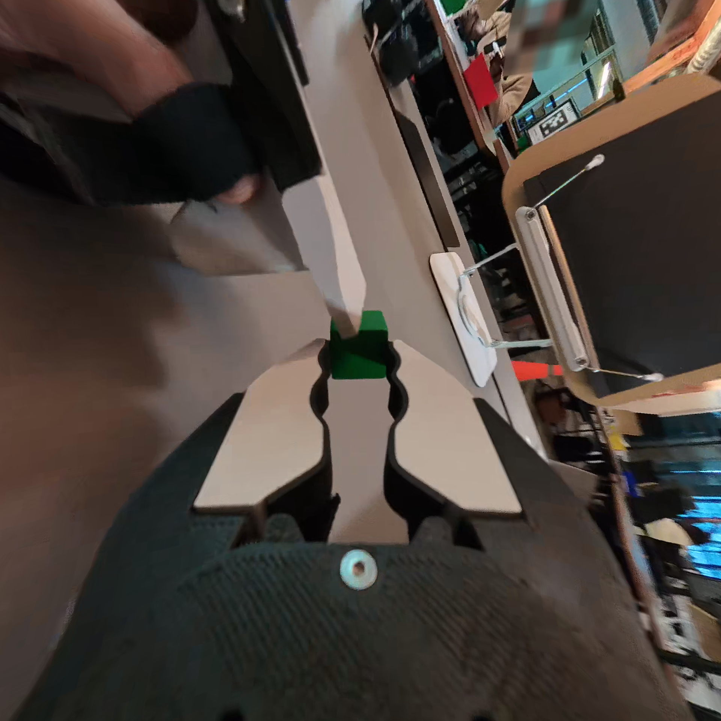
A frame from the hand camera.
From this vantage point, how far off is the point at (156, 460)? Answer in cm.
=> approx. 13.6 cm
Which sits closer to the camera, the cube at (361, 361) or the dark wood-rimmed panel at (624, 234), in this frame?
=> the cube
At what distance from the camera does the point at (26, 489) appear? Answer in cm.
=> approx. 10.5 cm
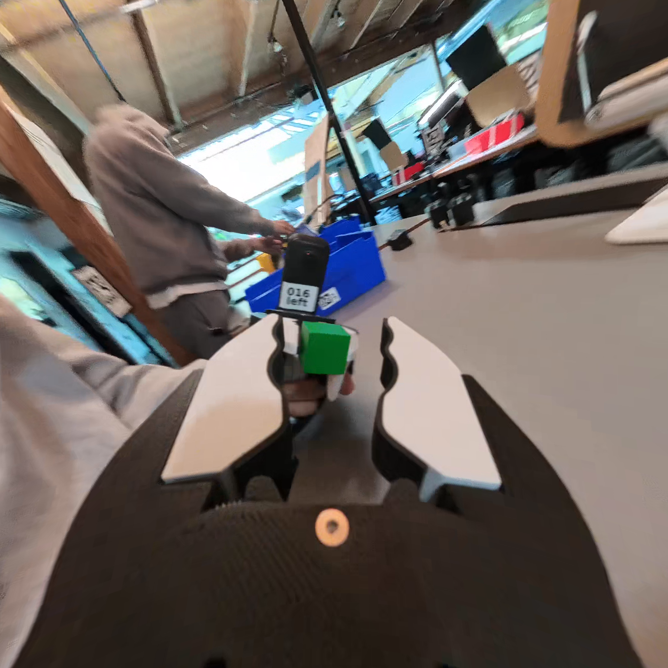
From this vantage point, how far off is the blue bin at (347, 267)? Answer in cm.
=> approx. 53.9 cm
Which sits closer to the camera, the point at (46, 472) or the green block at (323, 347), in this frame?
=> the green block at (323, 347)
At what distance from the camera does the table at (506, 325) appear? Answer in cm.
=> approx. 29.1 cm
